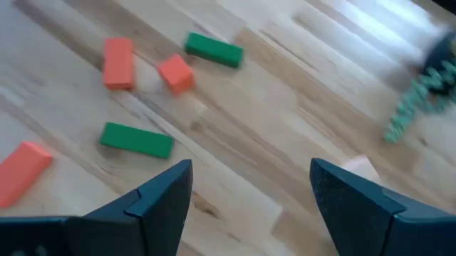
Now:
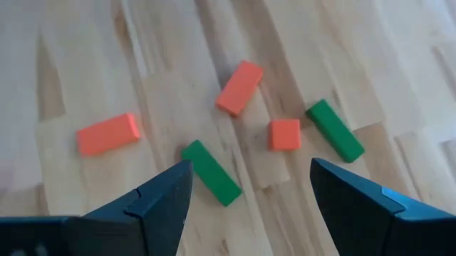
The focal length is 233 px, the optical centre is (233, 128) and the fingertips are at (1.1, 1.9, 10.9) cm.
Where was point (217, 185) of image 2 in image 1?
[148, 147]
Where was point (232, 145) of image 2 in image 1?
[142, 110]
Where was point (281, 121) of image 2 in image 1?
[165, 65]
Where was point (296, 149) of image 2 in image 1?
[192, 79]
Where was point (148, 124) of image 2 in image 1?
[53, 139]
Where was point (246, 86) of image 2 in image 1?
[121, 56]
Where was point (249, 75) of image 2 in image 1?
[118, 46]
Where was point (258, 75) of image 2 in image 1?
[127, 44]
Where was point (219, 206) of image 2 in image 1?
[161, 161]
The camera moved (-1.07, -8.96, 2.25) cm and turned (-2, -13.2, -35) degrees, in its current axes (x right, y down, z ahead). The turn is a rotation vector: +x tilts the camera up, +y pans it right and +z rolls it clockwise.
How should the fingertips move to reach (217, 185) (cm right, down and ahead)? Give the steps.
Same point in image 1: (148, 147)
Lens distortion: small
With the camera's turn undone = (148, 147) rotated by (2, 13.2, 35) degrees = (208, 105)
Shift in y = 105 - 185 = -80 px
Pixels from centre = 105 - 128 = -23 px
Depth = (focal length · move down - pixels from centre · move ahead) / shift = (233 · (-8.96) - (-23) · 2.25) / (-80) = (-2087.68 - (-51.75)) / (-80) = -2035.93 / (-80) = 25.4 cm
Right of the camera = (x - centre x) · depth / focal length = (217 - 233) · 25.4 / 233 = -1.7 cm
Down from the camera = (y - centre y) · depth / focal length = (185 - 128) · 25.4 / 233 = 6.2 cm
From the fingertips = (right, down, depth) - fingertips = (-1.7, 6.2, 25.4) - (1.1, 1.9, 10.9) = (-2.8, 4.3, 14.5) cm
Would the fingertips close on that exact spot? no
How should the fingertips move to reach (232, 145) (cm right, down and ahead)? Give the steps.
Same point in image 1: (142, 110)
Lens distortion: small
With the camera's turn undone = (142, 110) rotated by (2, 13.2, 35) degrees = (224, 72)
Shift in y = 72 - 145 = -73 px
Pixels from centre = 72 - 128 = -56 px
Depth = (focal length · move down - pixels from centre · move ahead) / shift = (233 · (-8.96) - (-56) · 2.25) / (-73) = (-2087.68 - (-126)) / (-73) = -1961.68 / (-73) = 26.9 cm
Right of the camera = (x - centre x) · depth / focal length = (232 - 233) · 26.9 / 233 = -0.1 cm
Down from the camera = (y - centre y) · depth / focal length = (145 - 128) · 26.9 / 233 = 2.0 cm
From the fingertips = (right, down, depth) - fingertips = (-0.1, 2.0, 26.9) - (1.1, 1.9, 10.9) = (-1.2, 0.1, 16.0) cm
Would the fingertips close on that exact spot? no
